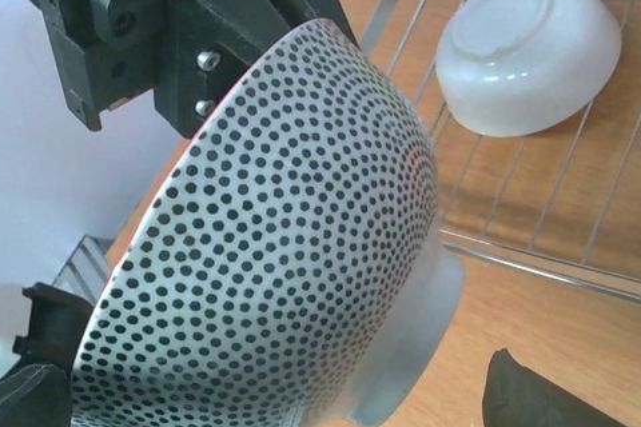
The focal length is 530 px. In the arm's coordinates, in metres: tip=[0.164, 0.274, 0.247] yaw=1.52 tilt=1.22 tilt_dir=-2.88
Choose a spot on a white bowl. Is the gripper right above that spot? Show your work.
White bowl: pixel (528, 50)
Going straight down, the gripper lands at: (277, 395)
Gap right in the image ~ 0.055 m
Gap up in the image ~ 0.224 m
Image right, in the arm's axes = (cos(yaw), sin(yaw)) = (cos(1.52), sin(1.52)) = (0.051, 0.999)
Image up, in the arm's axes = (-sin(yaw), cos(yaw)) = (-0.999, 0.051)
Move = gap right * image right + gap up * image up = 0.055 * (0.051, 0.999) + 0.224 * (-0.999, 0.051) = (-0.221, 0.066) m
Goal = tip + move = (0.164, 0.274) + (-0.221, 0.066) = (-0.057, 0.340) m
Length of the move = sqrt((-0.221)**2 + 0.066**2) = 0.231 m
Lined up (within 0.02 m)? 0.231 >= 0.02, so no
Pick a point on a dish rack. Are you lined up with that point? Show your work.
Dish rack: pixel (590, 203)
Going straight down, the gripper lands at: (277, 395)
Gap right in the image ~ 0.049 m
Gap up in the image ~ 0.163 m
Image right, in the arm's axes = (cos(yaw), sin(yaw)) = (cos(1.52), sin(1.52)) = (0.051, 0.999)
Image up, in the arm's axes = (-sin(yaw), cos(yaw)) = (-0.999, 0.051)
Move = gap right * image right + gap up * image up = 0.049 * (0.051, 0.999) + 0.163 * (-0.999, 0.051) = (-0.160, 0.057) m
Goal = tip + move = (0.164, 0.274) + (-0.160, 0.057) = (0.004, 0.331) m
Length of the move = sqrt((-0.160)**2 + 0.057**2) = 0.170 m
Lined up (within 0.02 m)? 0.170 >= 0.02, so no
